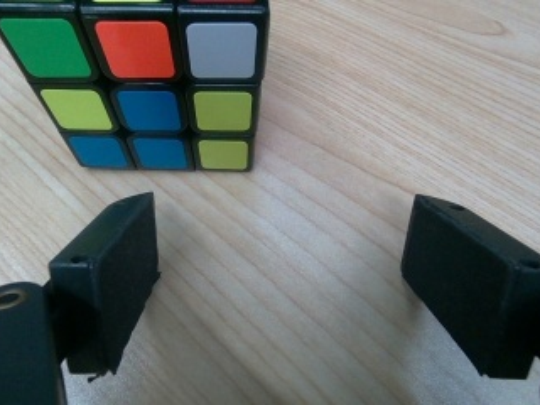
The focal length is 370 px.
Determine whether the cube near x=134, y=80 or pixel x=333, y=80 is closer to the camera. The cube near x=134, y=80.
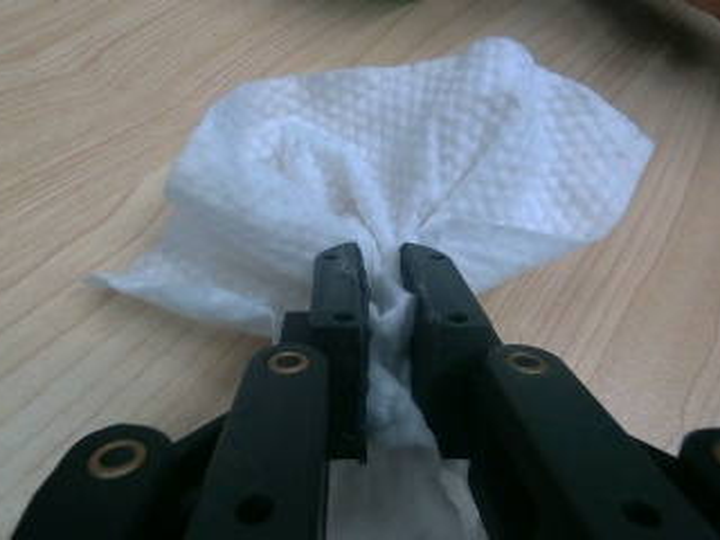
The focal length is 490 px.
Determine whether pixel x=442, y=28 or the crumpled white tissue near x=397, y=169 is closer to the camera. The crumpled white tissue near x=397, y=169.
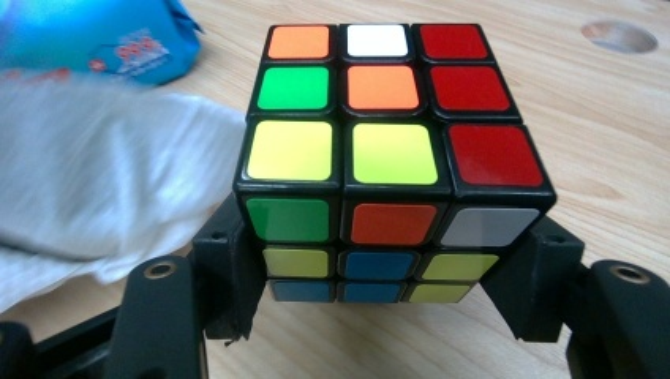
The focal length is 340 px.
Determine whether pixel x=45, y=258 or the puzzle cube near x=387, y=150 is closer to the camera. The puzzle cube near x=387, y=150.
